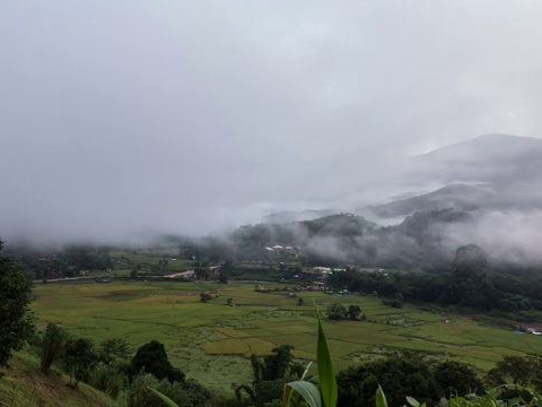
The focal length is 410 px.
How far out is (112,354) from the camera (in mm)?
27930

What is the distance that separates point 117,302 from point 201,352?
27901 mm

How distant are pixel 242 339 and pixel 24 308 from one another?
115 feet

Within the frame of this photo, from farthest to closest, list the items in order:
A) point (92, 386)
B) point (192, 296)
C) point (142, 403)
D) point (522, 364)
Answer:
point (192, 296), point (522, 364), point (92, 386), point (142, 403)

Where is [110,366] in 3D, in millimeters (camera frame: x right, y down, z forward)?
(-8754, 8902, 22152)

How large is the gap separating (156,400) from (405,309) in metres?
61.9

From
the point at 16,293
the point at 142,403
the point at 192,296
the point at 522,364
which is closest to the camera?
the point at 16,293

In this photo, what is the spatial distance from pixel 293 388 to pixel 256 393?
25.5 metres

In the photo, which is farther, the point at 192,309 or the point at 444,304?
the point at 444,304

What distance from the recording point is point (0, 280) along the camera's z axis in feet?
30.8

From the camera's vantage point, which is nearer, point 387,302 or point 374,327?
point 374,327

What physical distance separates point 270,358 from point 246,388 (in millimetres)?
3829

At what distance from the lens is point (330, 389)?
1098 mm

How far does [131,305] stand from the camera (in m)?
57.9

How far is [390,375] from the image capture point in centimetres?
2106

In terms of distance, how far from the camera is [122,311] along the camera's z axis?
173ft

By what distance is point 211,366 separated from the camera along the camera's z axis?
3366 cm

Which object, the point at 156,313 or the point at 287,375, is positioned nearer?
the point at 287,375

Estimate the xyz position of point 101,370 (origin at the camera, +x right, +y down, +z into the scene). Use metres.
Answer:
(-8.02, 7.89, 19.22)

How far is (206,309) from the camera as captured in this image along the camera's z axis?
2292 inches

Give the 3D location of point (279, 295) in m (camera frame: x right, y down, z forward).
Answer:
(1.55, 16.96, 74.93)

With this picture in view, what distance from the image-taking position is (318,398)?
115 centimetres

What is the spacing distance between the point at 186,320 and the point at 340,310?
21702mm
